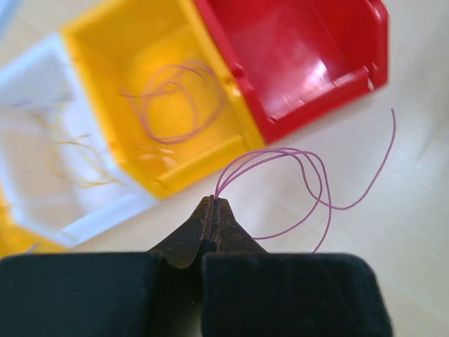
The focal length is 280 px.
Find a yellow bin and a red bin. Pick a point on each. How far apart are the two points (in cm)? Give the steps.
Yellow bin: at (125, 38), depth: about 27.8 cm
Red bin: at (302, 57), depth: about 28.9 cm
Difference across the image: about 18.4 cm
Depth difference = 28.9 - 27.8 = 1.1 cm
Distance = sqrt(difference across the image^2 + depth difference^2) = sqrt(18.4^2 + 1.1^2) = 18.4 cm
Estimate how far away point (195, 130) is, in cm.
31.0
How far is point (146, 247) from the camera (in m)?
0.32
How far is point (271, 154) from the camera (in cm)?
29.7
